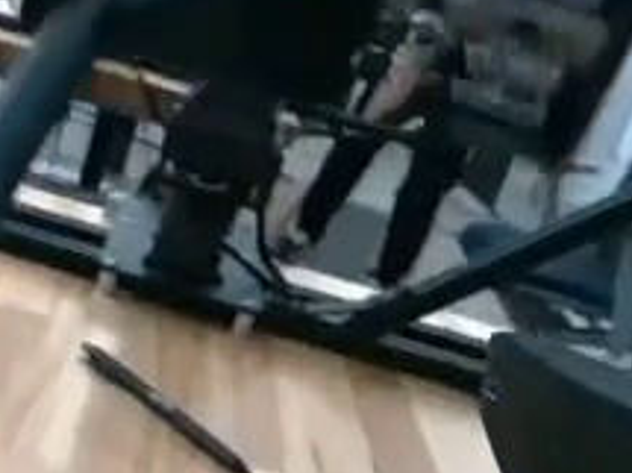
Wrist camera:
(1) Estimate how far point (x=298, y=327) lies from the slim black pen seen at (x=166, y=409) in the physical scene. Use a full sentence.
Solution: A string stretched from the slim black pen seen at (x=166, y=409) to point (x=298, y=327) would measure 202 millimeters.
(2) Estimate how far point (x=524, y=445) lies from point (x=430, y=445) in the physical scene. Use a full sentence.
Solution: A string stretched from point (x=430, y=445) to point (x=524, y=445) would measure 567 millimeters.
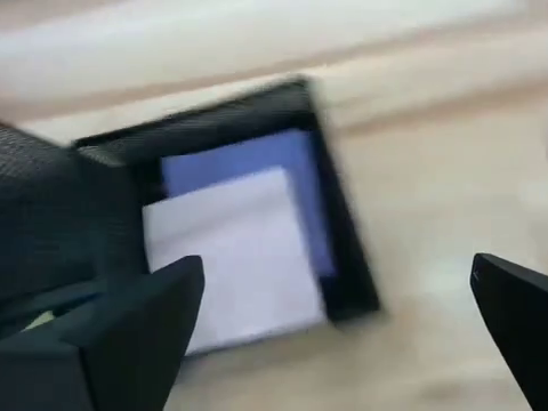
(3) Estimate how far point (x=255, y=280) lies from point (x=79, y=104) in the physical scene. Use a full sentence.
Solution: A string stretched from point (x=79, y=104) to point (x=255, y=280) would measure 144 millimeters.
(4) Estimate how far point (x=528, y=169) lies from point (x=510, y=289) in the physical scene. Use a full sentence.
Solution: A string stretched from point (x=510, y=289) to point (x=528, y=169) would measure 141 millimeters.
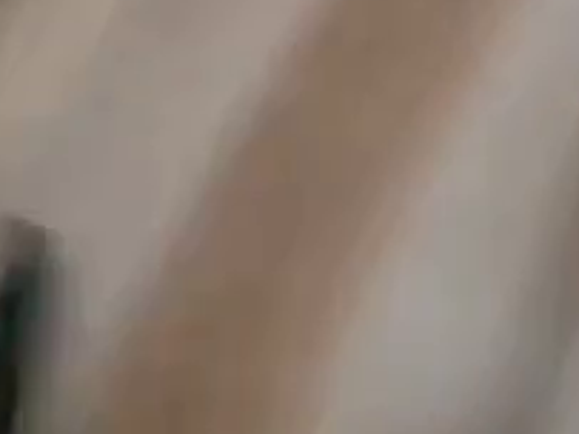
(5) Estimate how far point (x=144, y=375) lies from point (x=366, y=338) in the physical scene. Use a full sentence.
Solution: A string stretched from point (x=366, y=338) to point (x=144, y=375) would measure 46 millimeters.
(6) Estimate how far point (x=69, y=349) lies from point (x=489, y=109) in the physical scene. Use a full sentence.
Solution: A string stretched from point (x=489, y=109) to point (x=69, y=349) would measure 109 millimeters.
